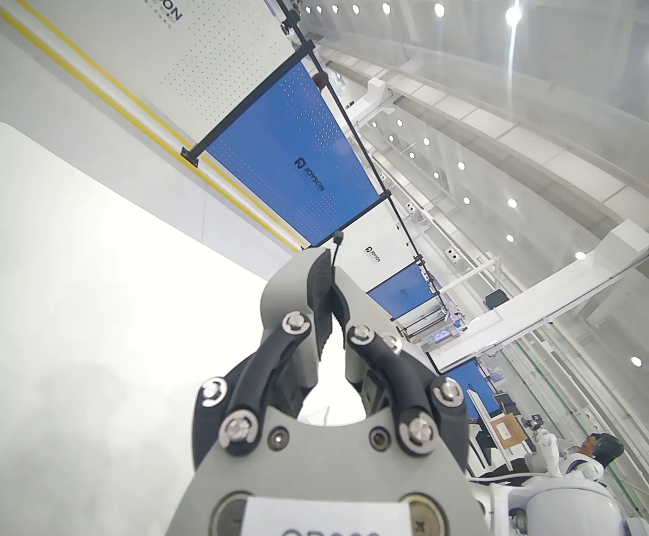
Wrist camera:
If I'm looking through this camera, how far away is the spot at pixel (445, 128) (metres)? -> 5.345 metres
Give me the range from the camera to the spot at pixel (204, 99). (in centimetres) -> 133.7 centimetres
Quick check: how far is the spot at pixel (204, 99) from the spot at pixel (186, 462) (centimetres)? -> 171.6 centimetres
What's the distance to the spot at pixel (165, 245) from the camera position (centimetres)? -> 31.6 centimetres
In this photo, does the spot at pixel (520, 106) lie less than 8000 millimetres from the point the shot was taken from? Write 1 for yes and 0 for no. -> 1
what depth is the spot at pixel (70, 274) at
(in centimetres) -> 20.0 centimetres
